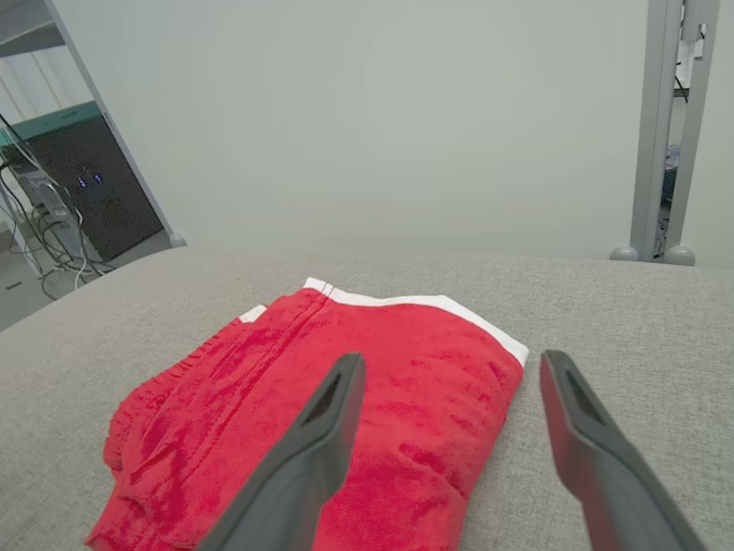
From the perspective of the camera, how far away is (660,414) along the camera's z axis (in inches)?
7.20

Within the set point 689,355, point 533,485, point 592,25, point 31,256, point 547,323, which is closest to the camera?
point 533,485

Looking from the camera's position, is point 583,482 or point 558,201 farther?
point 558,201

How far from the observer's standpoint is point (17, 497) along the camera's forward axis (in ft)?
0.86

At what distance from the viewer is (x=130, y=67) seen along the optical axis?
35.66 inches

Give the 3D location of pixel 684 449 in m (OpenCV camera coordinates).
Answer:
(0.139, 0.076, 0.164)

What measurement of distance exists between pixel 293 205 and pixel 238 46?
0.26 meters

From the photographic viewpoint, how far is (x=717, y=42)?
43.4 centimetres

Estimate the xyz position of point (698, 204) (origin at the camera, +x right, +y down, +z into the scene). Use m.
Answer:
(0.428, -0.097, 0.513)

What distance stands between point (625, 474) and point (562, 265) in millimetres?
316

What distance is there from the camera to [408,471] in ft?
0.49

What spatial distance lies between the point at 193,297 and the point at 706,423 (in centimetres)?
42.0

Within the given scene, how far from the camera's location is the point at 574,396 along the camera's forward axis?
0.272ft

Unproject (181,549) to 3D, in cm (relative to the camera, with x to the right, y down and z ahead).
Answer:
(-6.6, 9.8, 15.7)

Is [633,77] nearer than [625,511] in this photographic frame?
No

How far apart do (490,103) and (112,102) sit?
2.533 ft

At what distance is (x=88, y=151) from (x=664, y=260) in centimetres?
185.9

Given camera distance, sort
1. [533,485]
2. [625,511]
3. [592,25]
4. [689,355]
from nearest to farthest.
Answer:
1. [625,511]
2. [533,485]
3. [689,355]
4. [592,25]

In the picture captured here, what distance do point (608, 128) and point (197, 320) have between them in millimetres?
513

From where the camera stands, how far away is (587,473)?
7.0 cm

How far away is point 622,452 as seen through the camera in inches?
2.62

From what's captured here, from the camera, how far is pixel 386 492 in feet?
0.48

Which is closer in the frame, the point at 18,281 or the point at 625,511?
the point at 625,511
